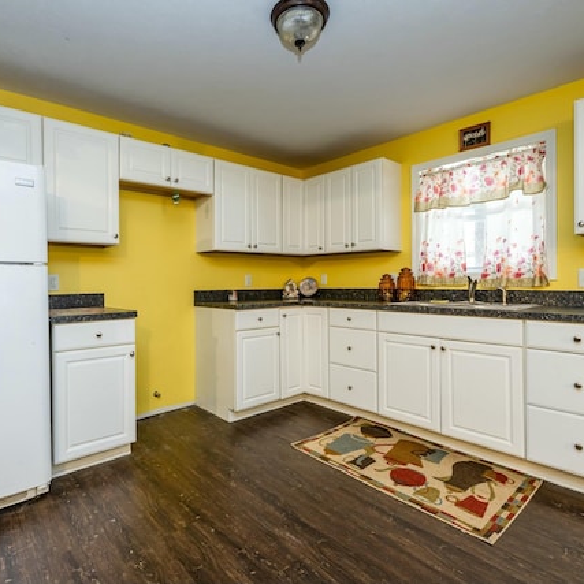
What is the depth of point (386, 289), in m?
3.274
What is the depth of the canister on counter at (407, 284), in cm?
321.7
